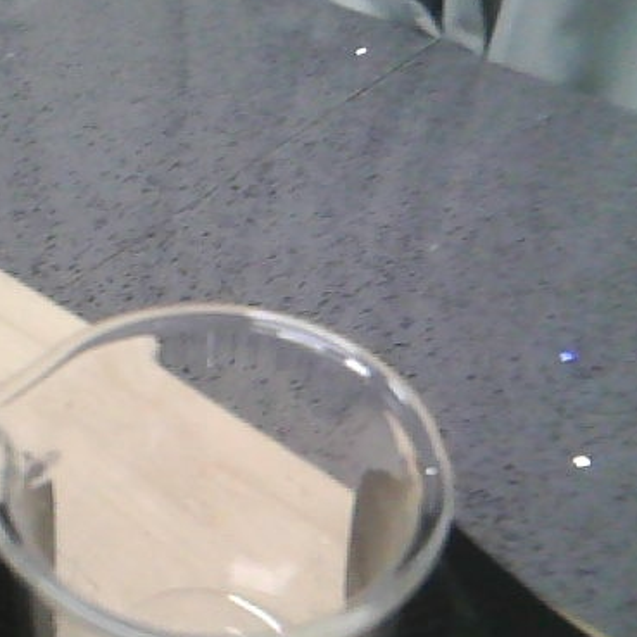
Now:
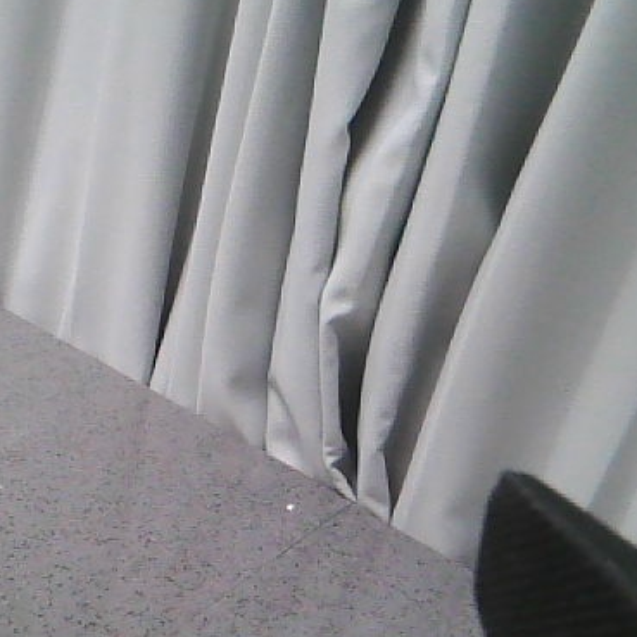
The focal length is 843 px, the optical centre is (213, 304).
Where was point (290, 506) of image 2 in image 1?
[362, 50]
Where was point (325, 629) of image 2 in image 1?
[411, 163]
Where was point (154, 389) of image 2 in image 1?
out of view
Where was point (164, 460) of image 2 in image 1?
[205, 16]
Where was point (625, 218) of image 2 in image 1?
out of view
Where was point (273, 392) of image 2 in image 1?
out of view
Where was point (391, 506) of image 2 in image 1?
[486, 36]
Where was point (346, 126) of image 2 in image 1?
out of view
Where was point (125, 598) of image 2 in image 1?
[169, 151]
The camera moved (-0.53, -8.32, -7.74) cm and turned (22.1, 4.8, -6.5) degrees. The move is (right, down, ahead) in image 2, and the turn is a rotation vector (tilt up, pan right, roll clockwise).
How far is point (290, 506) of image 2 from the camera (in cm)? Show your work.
In image 1: (362, 50)
Lens distortion: small
Corrected for the turn = (362, 50) rotated by (-22.1, -4.8, 6.5) degrees = (294, 397)
Parallax in y = 397 - 506 = -109 px
Pixels from centre = 397 - 304 = 93 px
Depth = (focal length * move down - pixels from centre * move ahead) / parallax = (843 * (-8.32) - 93 * (-7.74)) / (-109) = (-7013.76 - (-719.82)) / (-109) = -6293.94 / (-109) = 57.7 cm
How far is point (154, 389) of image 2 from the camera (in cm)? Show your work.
In image 1: out of view, so can't triangulate
Depth ≈ 71.3 cm
